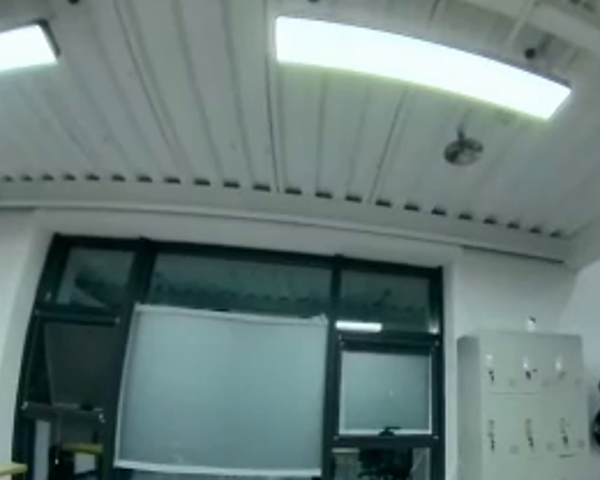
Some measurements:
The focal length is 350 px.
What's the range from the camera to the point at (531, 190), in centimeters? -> 219.7 cm
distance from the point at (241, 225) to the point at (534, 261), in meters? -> 2.519 m
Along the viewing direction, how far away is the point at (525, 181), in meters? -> 2.136 m
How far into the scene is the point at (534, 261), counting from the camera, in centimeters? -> 263.0 cm
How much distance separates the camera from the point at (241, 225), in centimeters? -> 277.6 cm
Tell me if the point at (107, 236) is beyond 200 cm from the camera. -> yes
